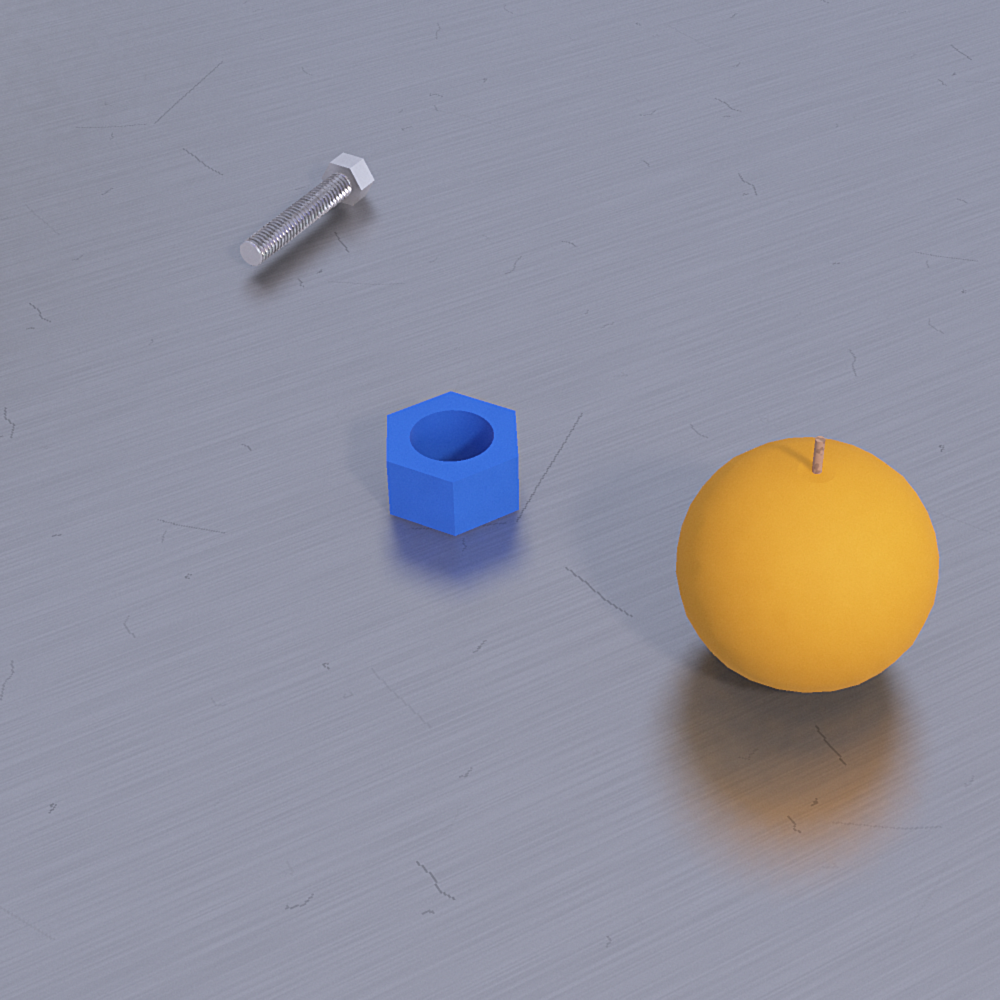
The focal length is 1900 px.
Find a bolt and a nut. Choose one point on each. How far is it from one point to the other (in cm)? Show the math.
Bolt: pixel (333, 190), depth ≈ 69.3 cm
Nut: pixel (455, 484), depth ≈ 54.6 cm
Gap in the image plane ≈ 11.8 cm
Depth gap = 69.3 - 54.6 = 14.7 cm
Straight-line distance = √(gap in the image plane² + depth gap²) = √(11.8² + 14.7²) = 18.9 cm
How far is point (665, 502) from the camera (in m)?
0.569
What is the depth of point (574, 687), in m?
0.509
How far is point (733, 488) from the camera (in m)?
0.483
